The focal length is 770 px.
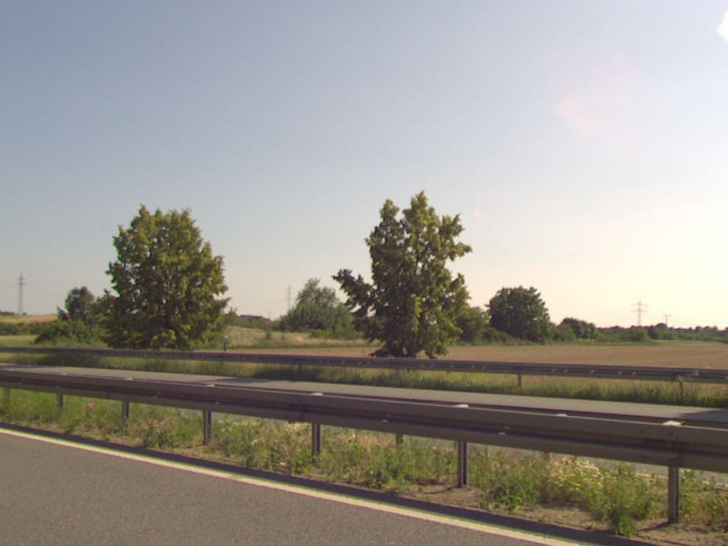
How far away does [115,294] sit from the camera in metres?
36.9

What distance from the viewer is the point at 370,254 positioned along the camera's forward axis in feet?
85.3

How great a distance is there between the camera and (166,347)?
35315 mm

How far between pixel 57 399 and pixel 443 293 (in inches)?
629

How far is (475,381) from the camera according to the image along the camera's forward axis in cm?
1966

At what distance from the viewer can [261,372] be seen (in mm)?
25149

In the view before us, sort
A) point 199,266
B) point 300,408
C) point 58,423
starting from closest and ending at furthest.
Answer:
point 300,408 → point 58,423 → point 199,266

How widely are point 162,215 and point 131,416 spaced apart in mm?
27033

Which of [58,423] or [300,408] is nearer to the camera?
[300,408]

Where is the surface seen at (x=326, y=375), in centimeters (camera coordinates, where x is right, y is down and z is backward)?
(-115, 303, -2317)

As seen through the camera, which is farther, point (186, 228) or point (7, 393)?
point (186, 228)

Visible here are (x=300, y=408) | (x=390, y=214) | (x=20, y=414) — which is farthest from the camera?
(x=390, y=214)

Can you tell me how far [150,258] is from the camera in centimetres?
3548

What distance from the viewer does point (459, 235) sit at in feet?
87.7

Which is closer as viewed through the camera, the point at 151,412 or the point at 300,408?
the point at 300,408

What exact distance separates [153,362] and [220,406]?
21439 millimetres

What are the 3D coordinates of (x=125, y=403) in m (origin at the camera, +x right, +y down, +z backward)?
(-3.51, 1.87, -11.18)

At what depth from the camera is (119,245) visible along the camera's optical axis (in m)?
36.2

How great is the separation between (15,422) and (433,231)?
60.1 feet

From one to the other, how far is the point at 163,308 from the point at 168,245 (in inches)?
126

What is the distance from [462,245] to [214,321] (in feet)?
48.9

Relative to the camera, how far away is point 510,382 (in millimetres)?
19196

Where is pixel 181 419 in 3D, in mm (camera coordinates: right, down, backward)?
(-2589, 2016, -10777)
